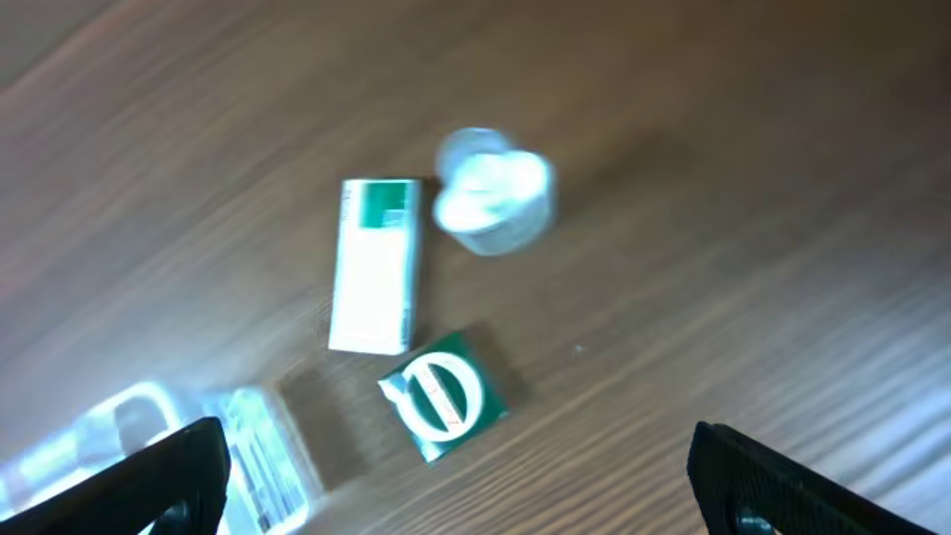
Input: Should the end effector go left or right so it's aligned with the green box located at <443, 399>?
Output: left
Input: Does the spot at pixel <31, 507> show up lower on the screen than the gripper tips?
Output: yes
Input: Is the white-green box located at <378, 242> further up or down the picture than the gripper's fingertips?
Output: up
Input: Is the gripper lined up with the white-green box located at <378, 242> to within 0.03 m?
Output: no
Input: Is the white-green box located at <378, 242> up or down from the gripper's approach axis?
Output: down
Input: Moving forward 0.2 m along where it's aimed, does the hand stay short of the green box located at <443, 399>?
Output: no
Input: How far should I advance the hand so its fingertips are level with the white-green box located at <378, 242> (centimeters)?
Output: 23.4
